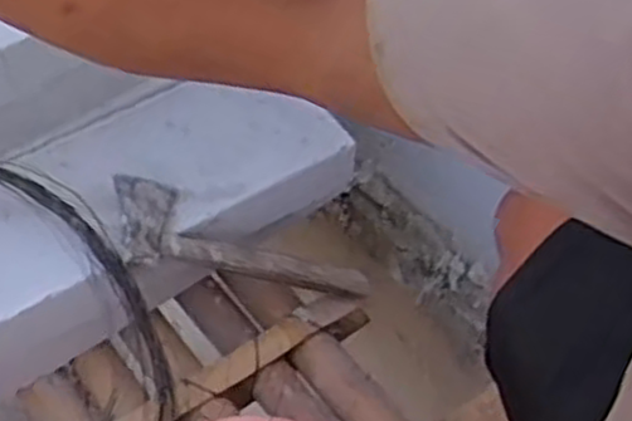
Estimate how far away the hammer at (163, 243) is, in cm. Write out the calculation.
Opposite edges: (125, 243), (368, 280)
True size across the view ≈ 27.9 cm
Size in pixels = √((368 − 125)² + (280 − 243)²) = 246 px
Focal length ≈ 900 px
Distance = focal length × true size ÷ size in pixels = 900 × 27.9 ÷ 246 = 102.1 cm
